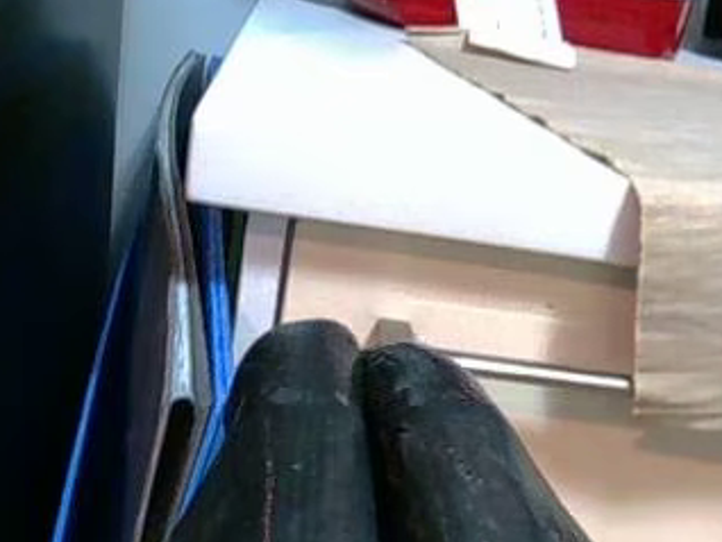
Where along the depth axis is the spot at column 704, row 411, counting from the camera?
About 392 mm.
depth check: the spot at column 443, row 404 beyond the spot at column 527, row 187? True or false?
False
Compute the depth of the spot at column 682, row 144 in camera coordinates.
It's 442 mm away.
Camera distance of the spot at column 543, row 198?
It's roughly 368 mm from the lens.
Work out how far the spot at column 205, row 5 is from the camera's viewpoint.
That's 869 mm.
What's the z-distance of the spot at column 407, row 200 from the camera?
It's about 368 mm away.
